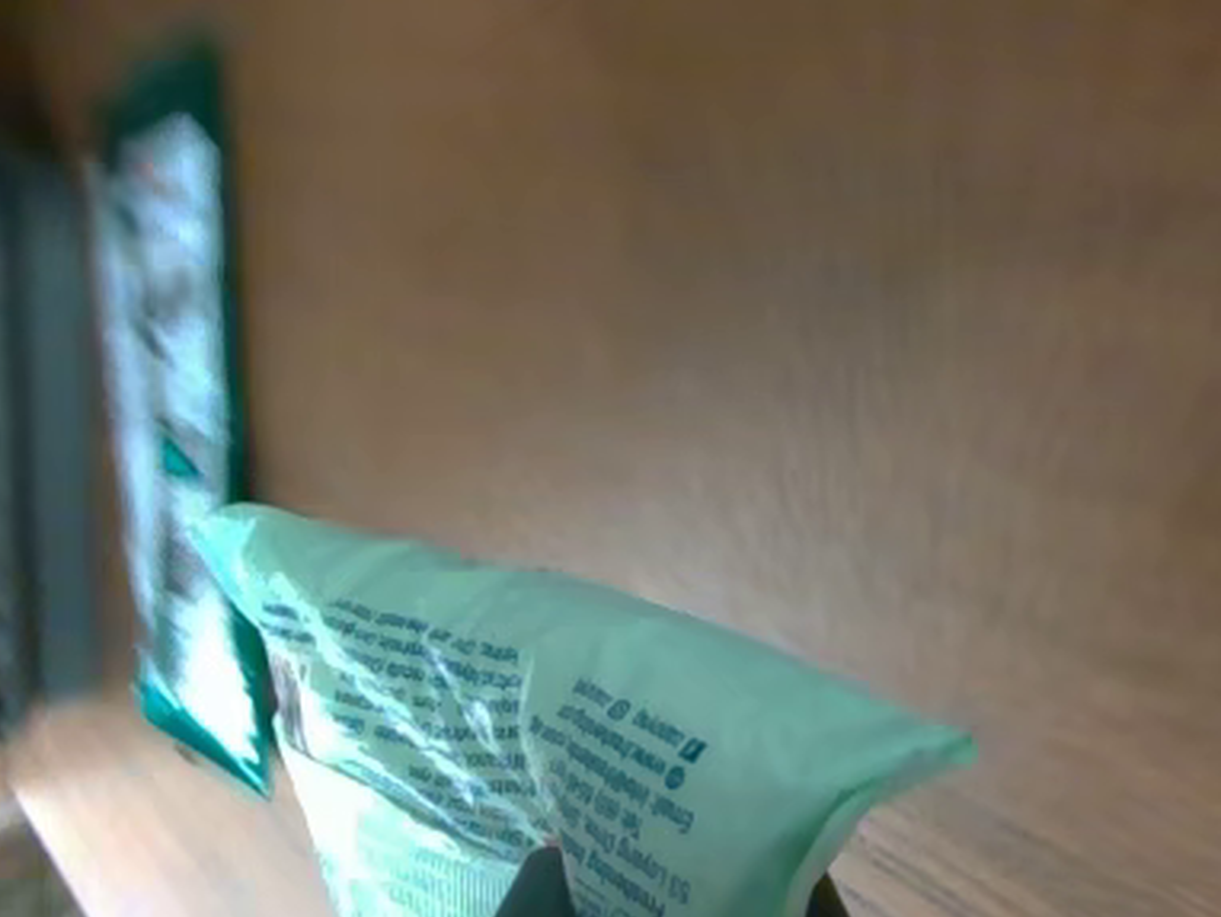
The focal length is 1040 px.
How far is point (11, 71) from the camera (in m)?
0.574
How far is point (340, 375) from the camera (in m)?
0.351
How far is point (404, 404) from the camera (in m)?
0.323
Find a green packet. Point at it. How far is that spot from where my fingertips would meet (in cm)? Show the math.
Where the fingertips would meet: pixel (653, 911), depth ~ 9.5 cm
Green packet: pixel (164, 180), depth ~ 40.5 cm
Ahead = object depth - fingertip depth = 40.5 - 9.5 = 31.0 cm
Right of the fingertips ~ -19.3 cm
Down from the fingertips ~ -17.2 cm
Total distance = sqrt(ahead**2 + right**2 + down**2) = sqrt(31.0**2 + (-19.3)**2 + (-17.2)**2) = 40.4 cm
